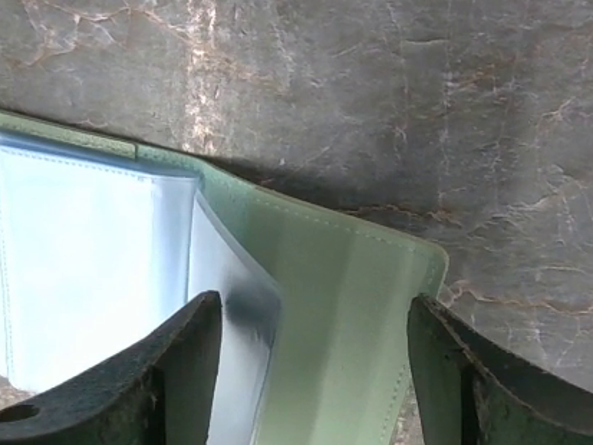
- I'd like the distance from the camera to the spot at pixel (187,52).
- 0.166m
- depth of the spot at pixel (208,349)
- 0.133m
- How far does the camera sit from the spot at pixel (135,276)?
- 0.183m
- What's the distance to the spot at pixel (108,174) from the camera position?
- 0.173m
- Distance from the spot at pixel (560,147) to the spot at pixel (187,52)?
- 0.110m
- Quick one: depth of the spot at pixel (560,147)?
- 0.155m
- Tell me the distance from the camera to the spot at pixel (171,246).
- 0.180m
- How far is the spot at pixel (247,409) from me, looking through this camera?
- 0.161m
